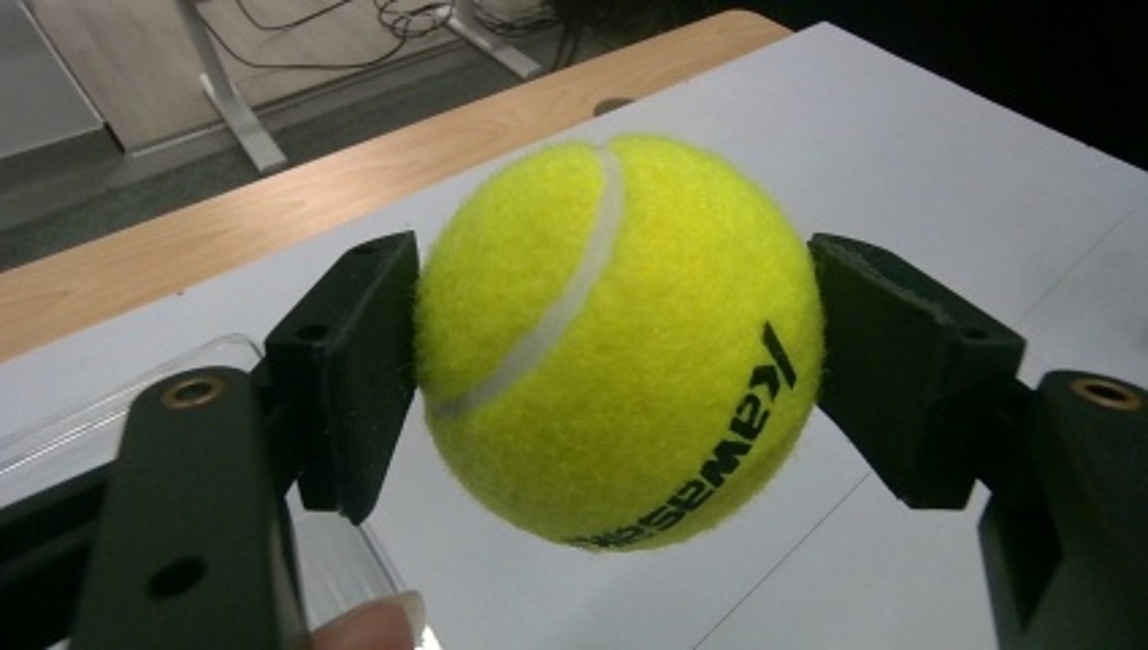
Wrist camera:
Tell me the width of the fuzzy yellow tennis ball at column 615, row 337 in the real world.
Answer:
65 millimeters.
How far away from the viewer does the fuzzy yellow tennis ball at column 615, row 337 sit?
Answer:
77 millimeters.
